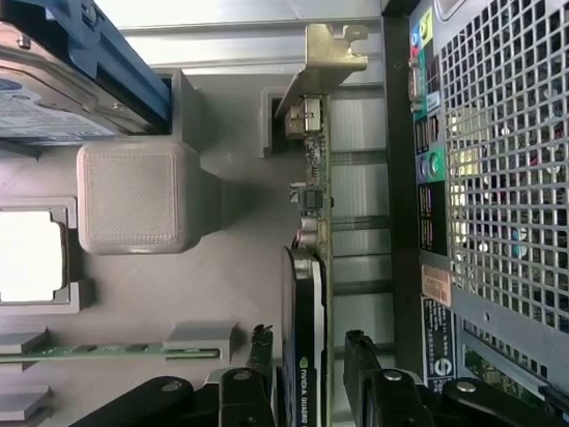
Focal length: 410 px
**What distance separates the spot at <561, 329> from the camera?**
approx. 11.5 centimeters

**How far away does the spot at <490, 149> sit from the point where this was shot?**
approx. 15.2 centimeters

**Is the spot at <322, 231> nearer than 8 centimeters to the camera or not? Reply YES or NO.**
NO

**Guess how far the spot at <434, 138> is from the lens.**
approx. 20.3 centimeters

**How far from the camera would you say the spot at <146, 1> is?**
approx. 24.6 centimeters

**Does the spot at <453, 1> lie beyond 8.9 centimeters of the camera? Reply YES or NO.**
YES

